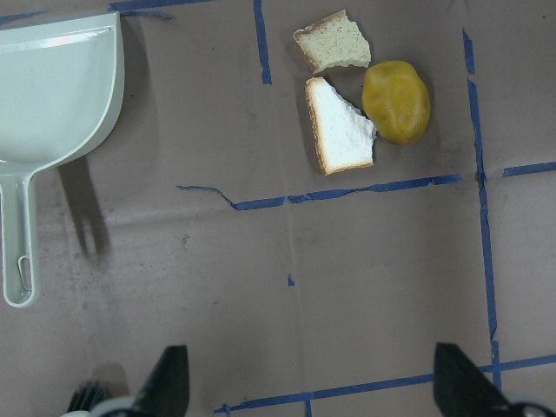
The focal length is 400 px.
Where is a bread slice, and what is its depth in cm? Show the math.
Position in the image: (344, 134)
Opposite edges: (312, 127), (366, 117)
Apparent size = √((366 - 312)² + (127 - 117)²) = 55 px
Physical size ≈ 6.1 cm
Distance = focal length · physical size / apparent size = 400 · 6.1 / 55 = 44.4 cm
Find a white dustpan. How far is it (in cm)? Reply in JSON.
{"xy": [62, 67], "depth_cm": 44.7}
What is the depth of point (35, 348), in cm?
47.2
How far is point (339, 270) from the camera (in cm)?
48.1
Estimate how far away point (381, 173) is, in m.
0.474
